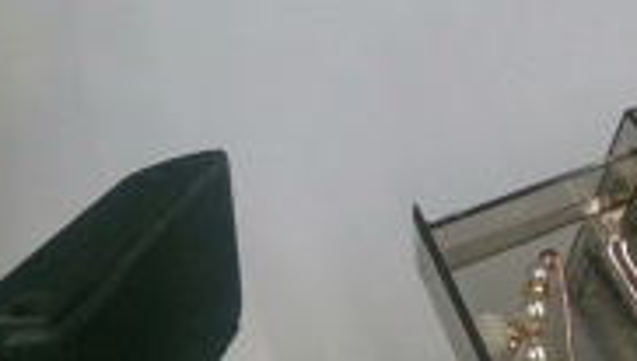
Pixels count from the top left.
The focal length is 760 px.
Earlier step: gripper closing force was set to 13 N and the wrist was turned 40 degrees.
Is the surface at 628,22 nearer to the point the photo was taken from than the pearl-and-gold pin at 547,352?
no

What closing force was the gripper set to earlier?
13 N

Would you say the surface at 383,127 or the surface at 341,310 is farther from the camera?
the surface at 383,127

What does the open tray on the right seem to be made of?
Clear, smoky-tinted plastic or glass

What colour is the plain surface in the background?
Light grey

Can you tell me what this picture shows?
A dark gripper finger is on the left and a see-through tray holding beaded jewellery is on the right, against a plain pale surface.

How far is the surface at 330,33 from where the picture was taken? Answer in mm.
354 mm

Is the surface at 449,33 further away from the camera than the surface at 624,198?
yes

